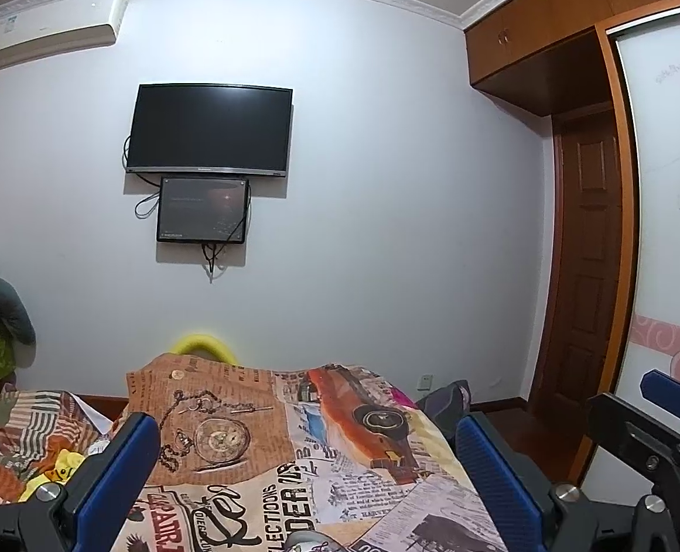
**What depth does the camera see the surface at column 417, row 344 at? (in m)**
1.92 metres

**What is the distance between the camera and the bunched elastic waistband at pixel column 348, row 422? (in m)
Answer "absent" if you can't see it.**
absent

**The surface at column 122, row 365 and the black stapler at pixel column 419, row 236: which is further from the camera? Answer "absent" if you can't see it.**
absent

